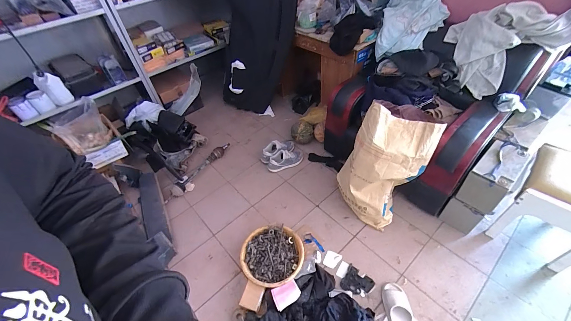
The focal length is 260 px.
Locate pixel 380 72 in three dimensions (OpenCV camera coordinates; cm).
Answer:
(59.6, -55.2, 161.9)

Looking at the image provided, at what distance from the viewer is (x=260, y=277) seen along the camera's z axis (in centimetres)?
131.4

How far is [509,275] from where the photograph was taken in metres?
1.30

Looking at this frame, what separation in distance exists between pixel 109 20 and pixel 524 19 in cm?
229.4

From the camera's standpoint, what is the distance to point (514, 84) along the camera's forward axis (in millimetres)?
1416

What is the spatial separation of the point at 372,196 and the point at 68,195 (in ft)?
4.50

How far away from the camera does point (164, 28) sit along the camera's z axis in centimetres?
203.8

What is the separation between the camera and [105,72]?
1.81 metres

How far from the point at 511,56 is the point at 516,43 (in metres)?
0.07

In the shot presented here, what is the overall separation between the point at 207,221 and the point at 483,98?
5.861 feet

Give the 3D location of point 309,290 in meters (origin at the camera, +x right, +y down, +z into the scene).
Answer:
(0.116, 0.624, 1.240)

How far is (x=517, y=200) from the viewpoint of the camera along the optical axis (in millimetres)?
1227

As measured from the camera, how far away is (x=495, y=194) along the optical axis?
4.007ft

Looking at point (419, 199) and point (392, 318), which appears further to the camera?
point (419, 199)

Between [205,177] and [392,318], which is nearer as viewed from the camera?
[392,318]

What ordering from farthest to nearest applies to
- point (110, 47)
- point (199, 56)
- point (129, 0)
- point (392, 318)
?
point (199, 56) > point (110, 47) > point (129, 0) > point (392, 318)

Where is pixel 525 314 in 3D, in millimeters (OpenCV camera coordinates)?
(1098, 708, 1184)

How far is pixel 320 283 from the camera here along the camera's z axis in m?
1.25

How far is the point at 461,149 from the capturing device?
1.25 meters

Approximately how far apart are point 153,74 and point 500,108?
2305mm

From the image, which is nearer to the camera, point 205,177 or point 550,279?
point 550,279

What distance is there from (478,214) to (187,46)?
2.27m

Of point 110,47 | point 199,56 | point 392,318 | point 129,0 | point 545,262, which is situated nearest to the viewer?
point 392,318
